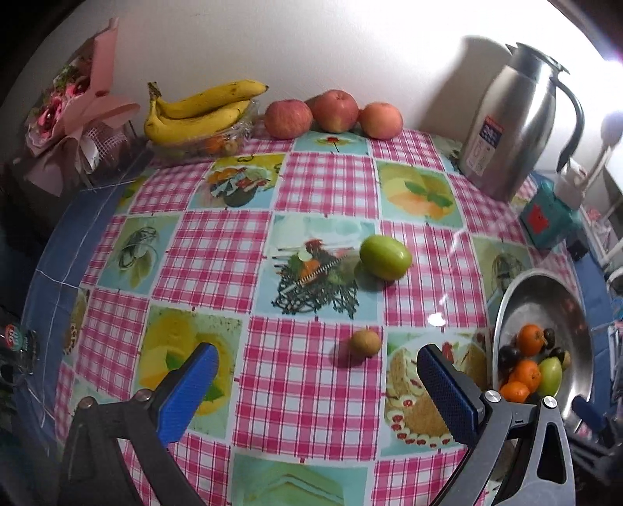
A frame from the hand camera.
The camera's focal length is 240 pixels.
Where along the depth axis is the checked bench @ (323, 183), counting from the camera? I need it in centimetres. No need to be exact. Number only.
28
If you measured straight from the checked bench @ (323, 183) to point (114, 258) with a ruler, what would you get? I need it in centimetres. No need to be exact. Number only.
30
For this image, is the camera closer to point (277, 118) or not, when compared with point (114, 258)?
no
Please tell me the depth of point (339, 195) as seen from the camera. I need it in centimetres. No need to be exact. Number only.
28
Can you tell how far point (322, 269) is from the camera? I need it in centimetres. No need to be exact. Number only.
23
Q: distance between point (166, 355) and point (322, 269)? I need it in centimetres. No need to be exact. Number only.
18
